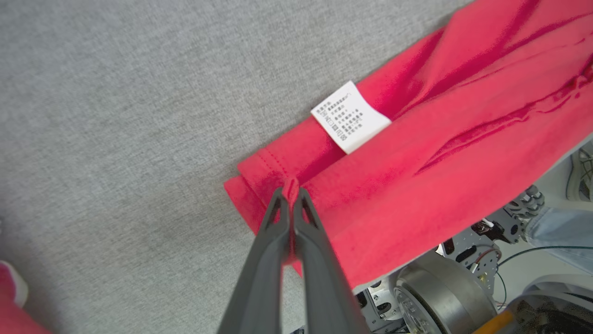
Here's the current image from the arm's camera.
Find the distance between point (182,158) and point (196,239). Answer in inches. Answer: It comes to 2.0 in.
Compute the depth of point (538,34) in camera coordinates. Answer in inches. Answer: It's about 5.7 in away.
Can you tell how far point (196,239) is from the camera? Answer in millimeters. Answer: 137 mm, roughly.
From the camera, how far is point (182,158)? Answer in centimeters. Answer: The camera is 12.3 cm from point (182,158).
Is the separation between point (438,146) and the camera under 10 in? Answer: yes
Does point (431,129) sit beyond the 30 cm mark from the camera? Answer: no
